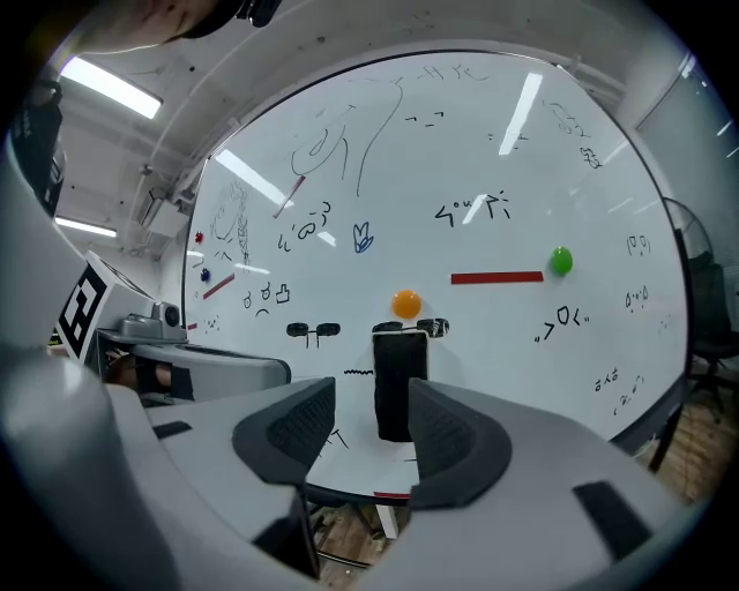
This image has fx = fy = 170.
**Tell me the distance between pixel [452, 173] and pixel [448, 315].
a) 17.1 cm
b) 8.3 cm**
a) 17.1 cm

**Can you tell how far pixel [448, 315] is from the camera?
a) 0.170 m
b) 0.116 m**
a) 0.170 m

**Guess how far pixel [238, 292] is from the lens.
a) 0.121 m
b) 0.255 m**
b) 0.255 m

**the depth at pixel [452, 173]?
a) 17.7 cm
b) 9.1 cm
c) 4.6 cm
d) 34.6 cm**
a) 17.7 cm

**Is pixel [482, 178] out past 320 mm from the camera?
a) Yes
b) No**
b) No

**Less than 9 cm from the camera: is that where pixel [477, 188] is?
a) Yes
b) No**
b) No

